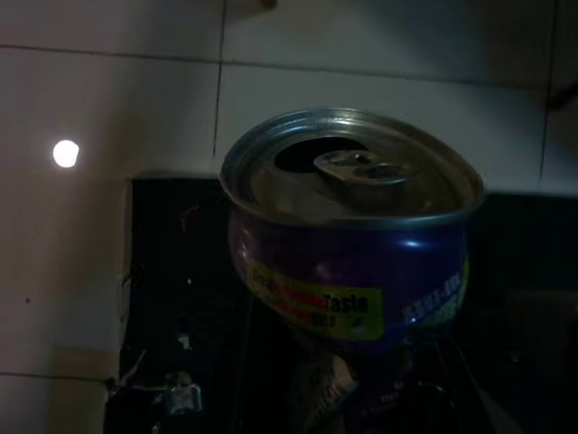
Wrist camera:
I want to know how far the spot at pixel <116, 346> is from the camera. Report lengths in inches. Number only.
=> 25.5
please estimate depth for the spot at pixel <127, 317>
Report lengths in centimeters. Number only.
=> 64.5
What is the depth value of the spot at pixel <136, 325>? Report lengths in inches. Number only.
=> 25.2
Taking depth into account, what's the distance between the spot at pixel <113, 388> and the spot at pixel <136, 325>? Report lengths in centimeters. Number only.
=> 12.5
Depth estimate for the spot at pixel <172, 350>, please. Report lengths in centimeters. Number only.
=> 63.6
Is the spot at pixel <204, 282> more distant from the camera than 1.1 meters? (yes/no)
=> No
